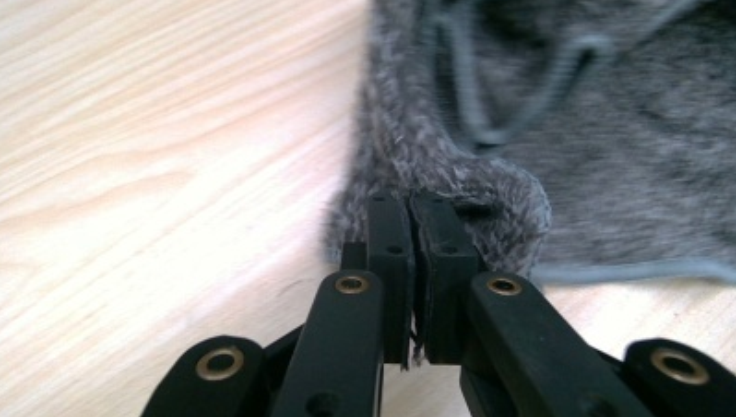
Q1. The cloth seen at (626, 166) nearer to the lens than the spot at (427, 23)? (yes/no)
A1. yes

